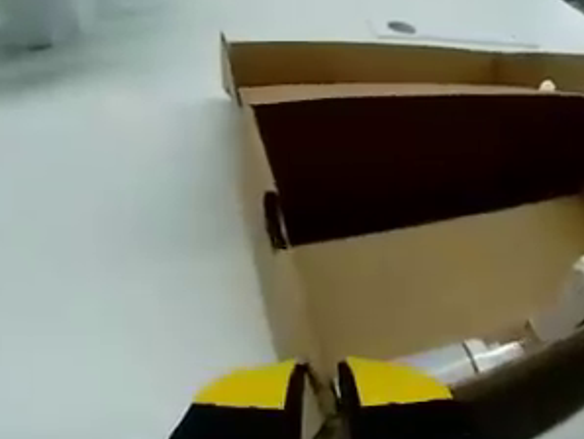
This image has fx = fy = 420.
Tell me which of the surface at [194, 302] and the surface at [355, 387] sits nearer to the lens.
Should be the surface at [355, 387].
the camera and the surface at [36, 396] less than 8.7 cm apart? True or false?
False.
what is distance of the surface at [583, 434] to the camera
Report lengths in cm.
The depth is 17 cm.
Between the surface at [124, 18] and the surface at [294, 412], which is at greater depth?
The surface at [124, 18] is deeper.
Tell me how far it is between the surface at [194, 302] and the surface at [355, 387]. Report lengths in cm.
roughly 15 cm
What's the spatial distance between the surface at [583, 434] and the surface at [116, 302] in cm?
Close to 28 cm.
